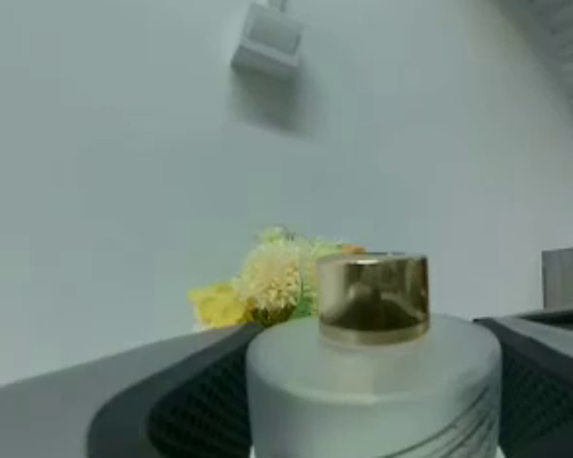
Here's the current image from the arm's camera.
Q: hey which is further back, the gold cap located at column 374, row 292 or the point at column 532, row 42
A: the point at column 532, row 42
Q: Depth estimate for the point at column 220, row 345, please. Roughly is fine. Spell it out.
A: eleven centimetres
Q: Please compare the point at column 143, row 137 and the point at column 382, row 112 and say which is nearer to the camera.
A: the point at column 143, row 137
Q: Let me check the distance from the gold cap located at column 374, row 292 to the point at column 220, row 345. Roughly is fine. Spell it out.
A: six centimetres
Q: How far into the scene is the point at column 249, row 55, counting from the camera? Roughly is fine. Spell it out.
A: thirty-six centimetres
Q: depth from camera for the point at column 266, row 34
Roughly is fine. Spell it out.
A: thirty-three centimetres
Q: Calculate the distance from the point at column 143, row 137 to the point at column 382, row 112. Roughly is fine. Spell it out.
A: thirty-six centimetres
